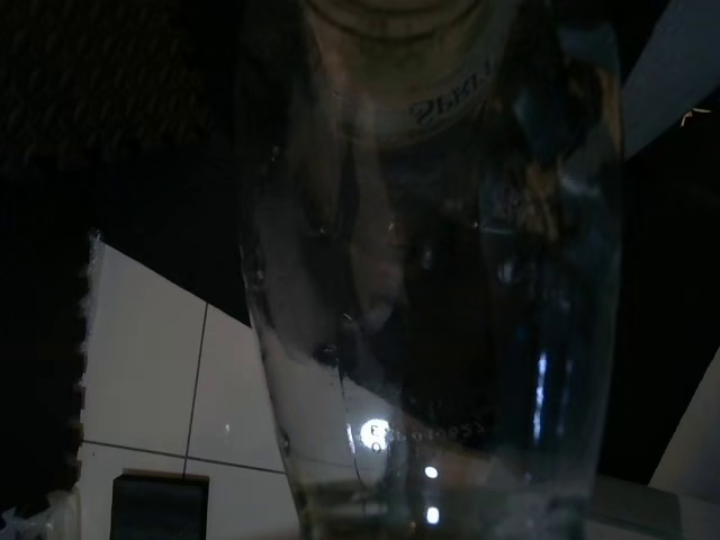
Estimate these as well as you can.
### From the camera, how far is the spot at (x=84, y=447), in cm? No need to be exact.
61

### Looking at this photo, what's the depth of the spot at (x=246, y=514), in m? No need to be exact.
0.63

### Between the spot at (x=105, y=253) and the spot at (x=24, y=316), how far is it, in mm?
127

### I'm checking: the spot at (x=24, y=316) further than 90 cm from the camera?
No.

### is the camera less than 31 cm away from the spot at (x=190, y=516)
No.

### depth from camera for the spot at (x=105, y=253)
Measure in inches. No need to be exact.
24

